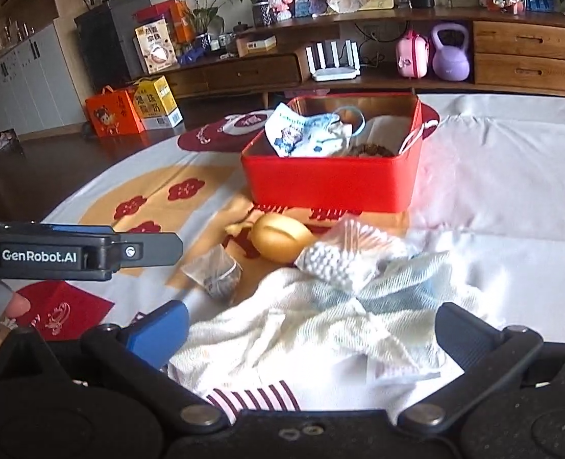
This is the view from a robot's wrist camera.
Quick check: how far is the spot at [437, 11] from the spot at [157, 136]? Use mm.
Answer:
1651
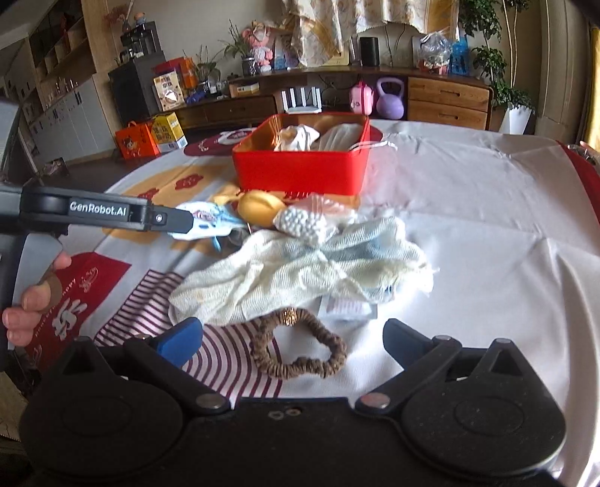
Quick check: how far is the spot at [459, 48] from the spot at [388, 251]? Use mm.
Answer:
1826
